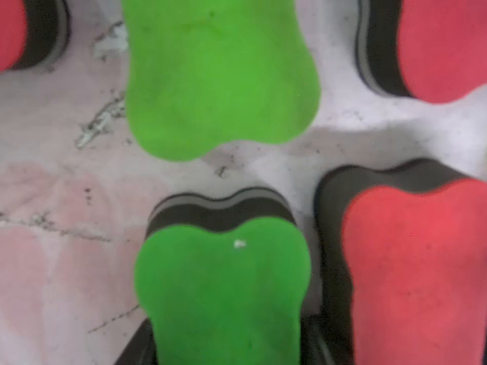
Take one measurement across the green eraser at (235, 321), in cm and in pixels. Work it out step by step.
Physical size ≈ 3.3 cm
Opposite edges: (151, 321), (300, 321)
Apparent size = 300 - 151 = 149 px
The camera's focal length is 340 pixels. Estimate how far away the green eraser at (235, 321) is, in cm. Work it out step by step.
Depth = focal length · physical size / apparent size = 340 · 3.3 / 149 = 7.5 cm
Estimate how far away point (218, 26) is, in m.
0.062
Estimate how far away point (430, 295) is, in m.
0.079
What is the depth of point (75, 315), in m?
0.096
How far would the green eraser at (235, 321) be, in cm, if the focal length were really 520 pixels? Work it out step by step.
Depth = focal length · physical size / apparent size = 520 · 3.3 / 149 = 11.5 cm
